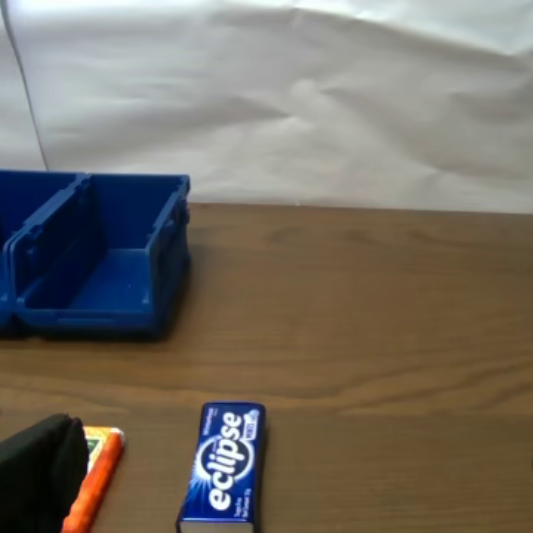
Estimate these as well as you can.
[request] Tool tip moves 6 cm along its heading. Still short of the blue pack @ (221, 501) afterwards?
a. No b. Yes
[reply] b.
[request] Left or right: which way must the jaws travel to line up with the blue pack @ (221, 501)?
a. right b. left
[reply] b.
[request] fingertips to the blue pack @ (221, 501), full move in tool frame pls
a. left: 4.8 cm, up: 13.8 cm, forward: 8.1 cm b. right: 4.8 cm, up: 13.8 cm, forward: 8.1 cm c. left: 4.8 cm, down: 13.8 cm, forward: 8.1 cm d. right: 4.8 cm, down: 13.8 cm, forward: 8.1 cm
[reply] c.
